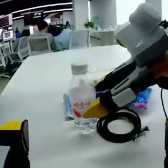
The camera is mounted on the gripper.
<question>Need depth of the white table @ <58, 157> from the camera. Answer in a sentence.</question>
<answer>The estimated depth of the white table @ <58, 157> from the camera is 229 millimetres.</answer>
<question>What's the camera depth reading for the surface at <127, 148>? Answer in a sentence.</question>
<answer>In camera coordinates, the surface at <127, 148> has a depth of 232 millimetres.</answer>
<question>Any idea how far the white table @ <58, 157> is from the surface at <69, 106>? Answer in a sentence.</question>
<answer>The vector from the white table @ <58, 157> to the surface at <69, 106> has a length of 175 millimetres.</answer>
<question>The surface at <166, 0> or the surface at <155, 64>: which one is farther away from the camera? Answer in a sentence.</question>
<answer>In this photo, of the surface at <166, 0> and the surface at <155, 64>, the more distant one is the surface at <166, 0>.</answer>
